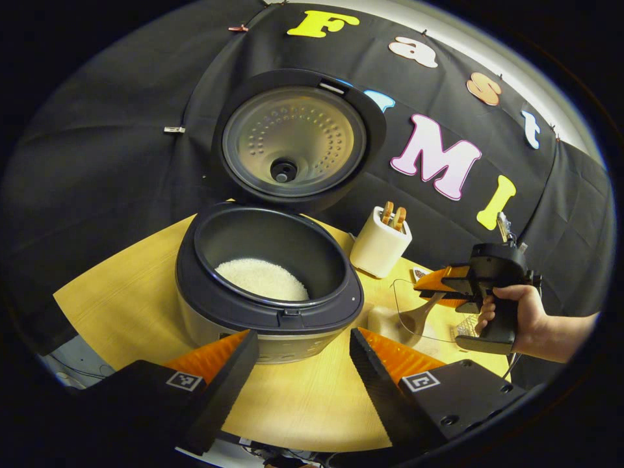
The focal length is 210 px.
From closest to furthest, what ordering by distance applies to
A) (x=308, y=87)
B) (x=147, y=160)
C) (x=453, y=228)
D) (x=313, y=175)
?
1. (x=308, y=87)
2. (x=313, y=175)
3. (x=147, y=160)
4. (x=453, y=228)

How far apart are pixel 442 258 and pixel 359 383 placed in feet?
2.63

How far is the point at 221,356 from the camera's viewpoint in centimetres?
9.0

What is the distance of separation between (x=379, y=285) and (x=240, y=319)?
1.540 feet

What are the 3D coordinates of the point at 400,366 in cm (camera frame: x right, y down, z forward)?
(4.7, 7.7, 7.9)

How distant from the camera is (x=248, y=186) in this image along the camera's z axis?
12.22 inches

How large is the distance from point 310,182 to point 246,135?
5.24 inches

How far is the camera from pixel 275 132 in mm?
253

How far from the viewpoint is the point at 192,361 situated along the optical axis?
78 mm

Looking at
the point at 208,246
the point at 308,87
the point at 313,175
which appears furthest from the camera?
the point at 313,175

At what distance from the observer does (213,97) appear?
62.9 cm

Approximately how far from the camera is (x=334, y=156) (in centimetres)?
29.3

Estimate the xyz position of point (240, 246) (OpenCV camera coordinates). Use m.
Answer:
(-0.119, 0.024, 0.332)

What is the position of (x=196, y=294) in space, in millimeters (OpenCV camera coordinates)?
(-99, 58, 152)

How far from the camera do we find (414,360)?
0.268 ft

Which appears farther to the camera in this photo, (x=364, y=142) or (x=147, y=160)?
(x=147, y=160)

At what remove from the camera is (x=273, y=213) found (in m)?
0.33

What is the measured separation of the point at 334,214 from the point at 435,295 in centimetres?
59.6

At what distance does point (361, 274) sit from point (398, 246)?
0.451 ft

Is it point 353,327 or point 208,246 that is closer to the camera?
point 208,246

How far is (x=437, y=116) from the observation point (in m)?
0.59

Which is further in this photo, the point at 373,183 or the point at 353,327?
the point at 373,183

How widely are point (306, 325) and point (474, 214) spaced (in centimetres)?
93.8
